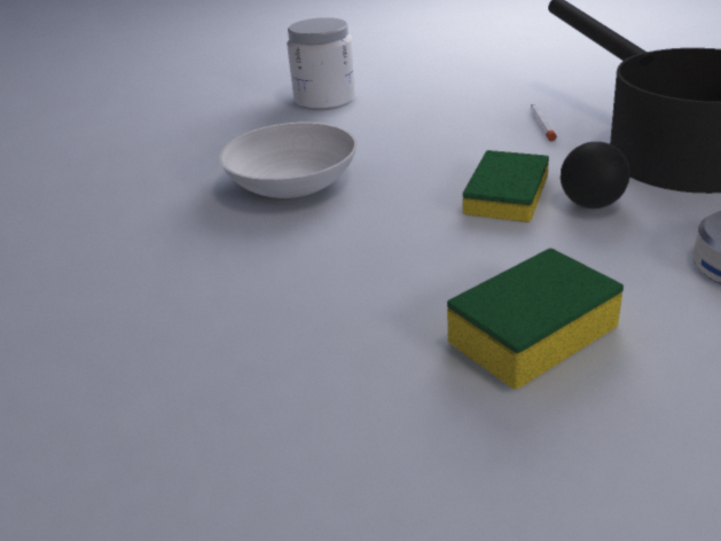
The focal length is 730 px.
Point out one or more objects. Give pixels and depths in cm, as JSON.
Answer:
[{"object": "pencil", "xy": [543, 123], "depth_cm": 87.2}, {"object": "ball", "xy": [595, 174], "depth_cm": 67.0}, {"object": "sponge", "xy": [506, 186], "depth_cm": 71.2}, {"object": "bowl", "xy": [289, 158], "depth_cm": 84.1}]

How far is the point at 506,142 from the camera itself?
0.857m

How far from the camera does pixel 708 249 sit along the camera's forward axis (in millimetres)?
588

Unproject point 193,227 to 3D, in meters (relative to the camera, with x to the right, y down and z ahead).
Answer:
(-0.169, -0.044, 0.740)

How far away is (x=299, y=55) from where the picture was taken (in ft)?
3.111

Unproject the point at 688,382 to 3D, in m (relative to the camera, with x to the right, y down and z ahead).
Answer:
(0.227, 0.077, 0.503)

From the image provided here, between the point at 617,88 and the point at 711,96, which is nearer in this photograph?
the point at 617,88

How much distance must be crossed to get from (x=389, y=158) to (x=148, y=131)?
34.4cm

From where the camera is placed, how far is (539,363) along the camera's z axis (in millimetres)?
510

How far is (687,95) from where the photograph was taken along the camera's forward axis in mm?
830

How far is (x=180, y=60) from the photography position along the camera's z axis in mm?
1232

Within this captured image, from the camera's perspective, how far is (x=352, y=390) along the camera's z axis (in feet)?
1.711

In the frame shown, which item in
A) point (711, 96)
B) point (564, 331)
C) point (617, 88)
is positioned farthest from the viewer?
point (711, 96)

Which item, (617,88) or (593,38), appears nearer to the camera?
(617,88)

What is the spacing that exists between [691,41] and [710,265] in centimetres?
67.3

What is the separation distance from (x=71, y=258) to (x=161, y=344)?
186 millimetres

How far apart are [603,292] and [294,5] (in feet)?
3.829

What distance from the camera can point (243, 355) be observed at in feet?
1.848
